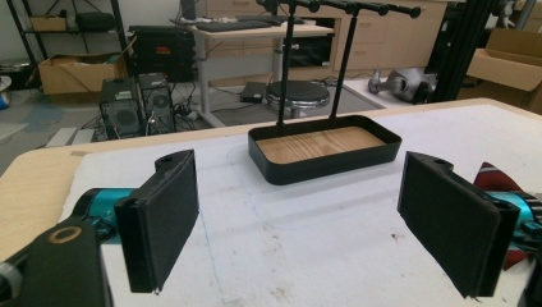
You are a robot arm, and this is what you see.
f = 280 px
Operator: From this vantage point, how far off is the point at x=148, y=218 (m)?
Robot: 0.07 metres.
Operator: Can you tell how far the point at x=464, y=50 is from the camera (m)?
Robot: 1.34 metres.
Operator: Which is closer to where the photo was taken from, the point at x=335, y=189 or the point at x=344, y=279?
Robot: The point at x=344, y=279.
Operator: Assess if the point at x=90, y=60 is at a larger distance from the camera than the point at x=409, y=27. True or false?
Robot: False.
Operator: How far does the point at x=260, y=85 lie from the point of view of this shot (m)?
Robot: 2.57 metres.
Operator: Tell me the distance between the point at x=90, y=60 and the point at x=344, y=279. (in m)
Robot: 2.77 metres.
